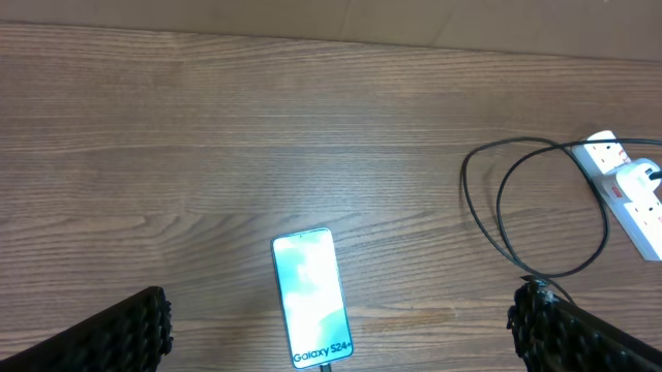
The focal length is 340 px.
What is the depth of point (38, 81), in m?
0.420
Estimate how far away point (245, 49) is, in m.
0.474
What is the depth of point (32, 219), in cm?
38.7
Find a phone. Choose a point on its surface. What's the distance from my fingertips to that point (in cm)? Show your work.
Where the fingertips would meet: pixel (328, 305), depth: about 9.5 cm
Phone: pixel (304, 251), depth: about 42.2 cm
Ahead = object depth - fingertip depth = 42.2 - 9.5 = 32.7 cm
Right of the fingertips: about -3.3 cm
Down from the fingertips: about 4.8 cm
Total distance = sqrt(ahead^2 + right^2 + down^2) = sqrt(32.7^2 + (-3.3)^2 + 4.8^2) = 33.2 cm
